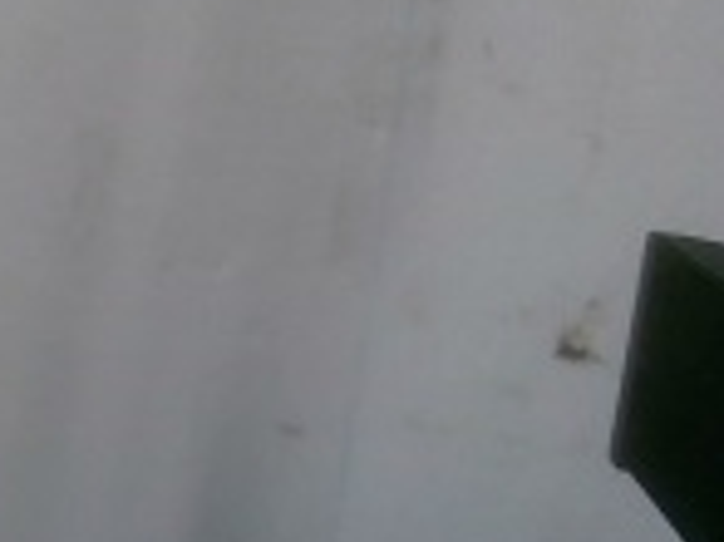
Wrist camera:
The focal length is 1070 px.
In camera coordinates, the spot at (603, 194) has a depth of 22 centimeters.
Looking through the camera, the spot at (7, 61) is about 21 centimeters away.
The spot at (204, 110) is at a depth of 21 centimeters.
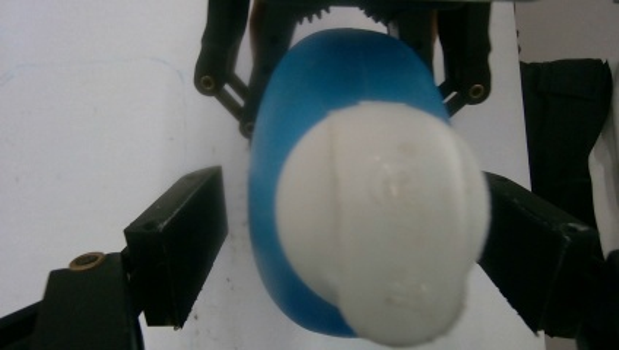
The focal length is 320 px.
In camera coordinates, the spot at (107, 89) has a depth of 28 centimeters.
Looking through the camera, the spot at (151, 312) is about 9 centimeters away.
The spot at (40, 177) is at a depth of 28 centimeters.
